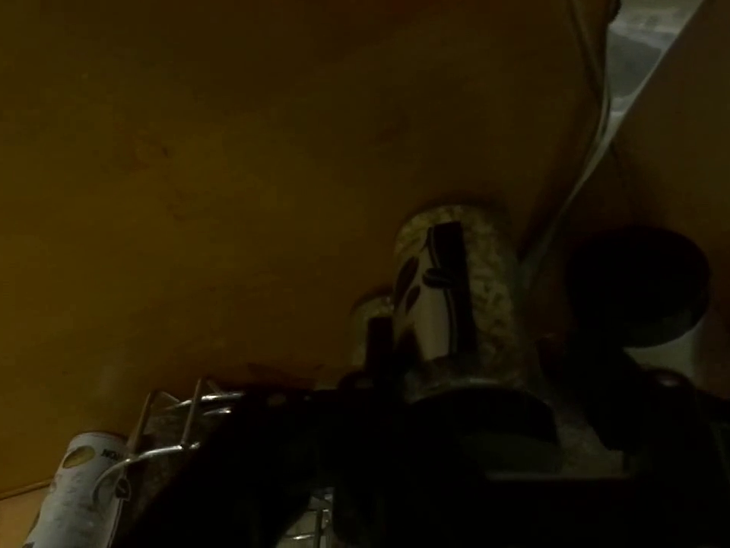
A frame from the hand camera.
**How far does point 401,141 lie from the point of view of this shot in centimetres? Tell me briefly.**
Estimated at 17.6 centimeters.

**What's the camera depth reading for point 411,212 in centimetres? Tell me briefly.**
Roughly 19.7 centimeters.

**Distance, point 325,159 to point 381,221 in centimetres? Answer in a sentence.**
They're about 3.2 centimeters apart.

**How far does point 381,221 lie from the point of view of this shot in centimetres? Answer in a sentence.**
I'd say 20.1 centimeters.

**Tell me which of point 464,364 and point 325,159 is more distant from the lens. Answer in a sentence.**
Point 325,159 is farther.

